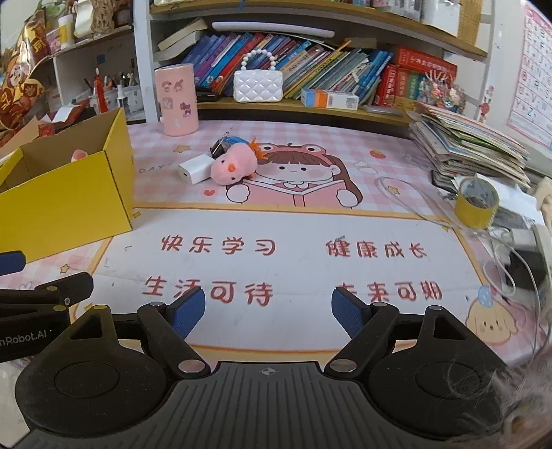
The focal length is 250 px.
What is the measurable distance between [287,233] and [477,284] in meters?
0.267

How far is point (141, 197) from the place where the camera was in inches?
14.17

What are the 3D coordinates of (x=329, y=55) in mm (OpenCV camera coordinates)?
(163, -453, 546)

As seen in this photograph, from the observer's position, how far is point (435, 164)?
47.5 cm

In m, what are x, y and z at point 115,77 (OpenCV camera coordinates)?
(-0.554, -0.555, 0.701)

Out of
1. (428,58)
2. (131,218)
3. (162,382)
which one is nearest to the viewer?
(162,382)

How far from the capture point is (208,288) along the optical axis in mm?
250

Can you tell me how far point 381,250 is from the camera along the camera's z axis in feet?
0.960

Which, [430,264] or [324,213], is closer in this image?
[430,264]

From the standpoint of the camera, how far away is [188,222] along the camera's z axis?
1.053 feet

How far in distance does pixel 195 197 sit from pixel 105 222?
0.135 meters

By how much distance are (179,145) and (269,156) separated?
0.642ft

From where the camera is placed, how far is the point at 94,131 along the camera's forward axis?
36.4 centimetres

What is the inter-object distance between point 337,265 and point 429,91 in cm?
60.2

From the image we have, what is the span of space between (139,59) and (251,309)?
0.652m

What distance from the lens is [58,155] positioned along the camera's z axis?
350 millimetres

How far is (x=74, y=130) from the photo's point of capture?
13.50 inches

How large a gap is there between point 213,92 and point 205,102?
0.040 metres

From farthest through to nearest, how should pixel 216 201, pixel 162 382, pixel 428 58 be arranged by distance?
1. pixel 428 58
2. pixel 216 201
3. pixel 162 382

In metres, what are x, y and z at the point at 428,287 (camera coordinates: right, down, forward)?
(0.186, 0.067, 0.249)

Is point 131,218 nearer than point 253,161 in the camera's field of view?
Yes

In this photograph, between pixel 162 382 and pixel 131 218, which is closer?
pixel 162 382

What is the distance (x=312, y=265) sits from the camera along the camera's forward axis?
10.83 inches
